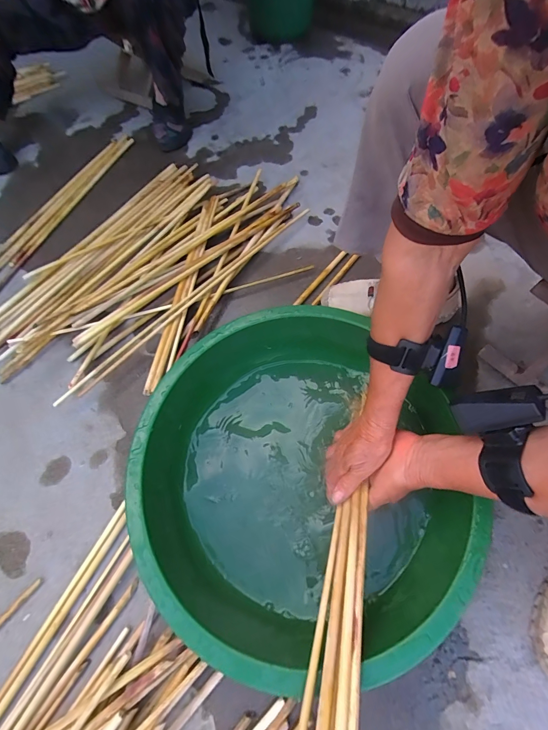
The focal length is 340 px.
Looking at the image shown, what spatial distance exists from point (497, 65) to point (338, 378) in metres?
0.42

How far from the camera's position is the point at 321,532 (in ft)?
1.50

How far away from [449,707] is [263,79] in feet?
4.52

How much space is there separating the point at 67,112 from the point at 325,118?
0.76 meters

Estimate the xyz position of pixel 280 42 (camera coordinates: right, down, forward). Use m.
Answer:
(0.023, -1.022, 0.994)

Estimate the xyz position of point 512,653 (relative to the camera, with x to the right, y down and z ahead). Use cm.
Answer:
(28.5, 34.1, 43.5)

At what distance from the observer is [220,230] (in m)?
0.70

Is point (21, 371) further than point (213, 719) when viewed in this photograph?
Yes

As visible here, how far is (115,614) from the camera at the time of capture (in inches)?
18.45

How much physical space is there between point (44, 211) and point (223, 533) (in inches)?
30.95

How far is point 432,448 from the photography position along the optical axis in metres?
0.37

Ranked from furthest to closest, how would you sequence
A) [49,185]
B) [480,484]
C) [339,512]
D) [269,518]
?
[49,185], [269,518], [339,512], [480,484]

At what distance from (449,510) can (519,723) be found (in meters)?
0.23

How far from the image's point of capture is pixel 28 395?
0.60m

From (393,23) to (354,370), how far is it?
1.35m

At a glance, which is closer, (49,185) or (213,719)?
(213,719)

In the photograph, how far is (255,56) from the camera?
0.98 meters

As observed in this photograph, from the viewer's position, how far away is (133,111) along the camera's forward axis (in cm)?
91.5

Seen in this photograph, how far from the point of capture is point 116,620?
1.544 feet

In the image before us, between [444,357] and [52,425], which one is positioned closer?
[444,357]

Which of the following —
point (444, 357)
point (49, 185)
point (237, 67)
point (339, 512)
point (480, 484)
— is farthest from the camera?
point (237, 67)

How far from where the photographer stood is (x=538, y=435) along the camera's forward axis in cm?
29.4

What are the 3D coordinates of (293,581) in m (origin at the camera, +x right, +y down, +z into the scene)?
(0.025, 0.261, 0.442)
